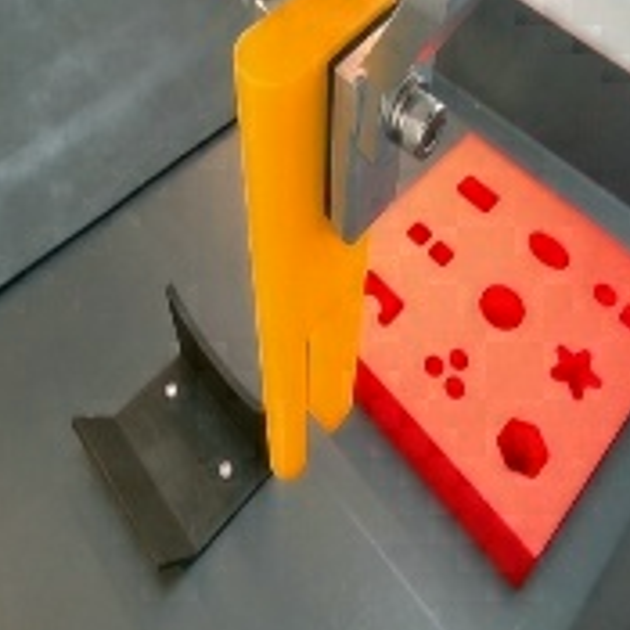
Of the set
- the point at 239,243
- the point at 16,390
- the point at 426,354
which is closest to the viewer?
the point at 426,354

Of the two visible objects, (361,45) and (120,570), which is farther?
(120,570)

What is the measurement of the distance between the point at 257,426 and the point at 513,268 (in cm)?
24.0

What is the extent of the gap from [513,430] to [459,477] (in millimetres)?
52

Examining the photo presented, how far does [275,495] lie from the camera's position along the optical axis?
445mm

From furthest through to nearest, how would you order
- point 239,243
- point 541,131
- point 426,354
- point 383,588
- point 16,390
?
point 541,131 → point 239,243 → point 16,390 → point 426,354 → point 383,588

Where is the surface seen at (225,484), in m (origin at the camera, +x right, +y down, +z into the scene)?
(-0.071, 0.099, 0.442)

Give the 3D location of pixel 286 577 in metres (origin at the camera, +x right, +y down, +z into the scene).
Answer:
(-0.021, 0.144, 0.415)

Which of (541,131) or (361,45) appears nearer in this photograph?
(361,45)

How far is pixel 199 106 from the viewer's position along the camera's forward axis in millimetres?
633

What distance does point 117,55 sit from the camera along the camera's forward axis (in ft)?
1.95

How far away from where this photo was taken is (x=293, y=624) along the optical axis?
15.77 inches

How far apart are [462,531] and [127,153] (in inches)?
17.13

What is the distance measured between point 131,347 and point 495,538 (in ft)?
1.08

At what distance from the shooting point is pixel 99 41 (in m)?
0.59

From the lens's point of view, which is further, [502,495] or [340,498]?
[340,498]

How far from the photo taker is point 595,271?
1.574 ft

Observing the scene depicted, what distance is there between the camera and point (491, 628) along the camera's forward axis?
0.40 meters

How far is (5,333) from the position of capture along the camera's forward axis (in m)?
0.52

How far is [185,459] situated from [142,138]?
289mm

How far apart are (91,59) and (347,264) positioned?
516 mm

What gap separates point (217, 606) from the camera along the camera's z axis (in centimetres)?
40.7

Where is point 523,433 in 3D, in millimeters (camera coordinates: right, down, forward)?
(154, 66, 419)
